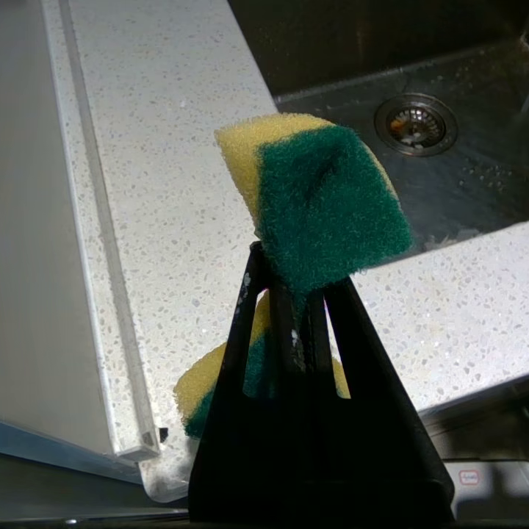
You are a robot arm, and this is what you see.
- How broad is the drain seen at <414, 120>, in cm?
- Maybe 11.5cm.
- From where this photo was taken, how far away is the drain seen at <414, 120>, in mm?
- The depth is 683mm.
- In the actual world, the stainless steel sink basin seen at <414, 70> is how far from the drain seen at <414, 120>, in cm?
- It's about 9.2cm.
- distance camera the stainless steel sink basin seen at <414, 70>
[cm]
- The camera is 71.6cm from the stainless steel sink basin seen at <414, 70>.
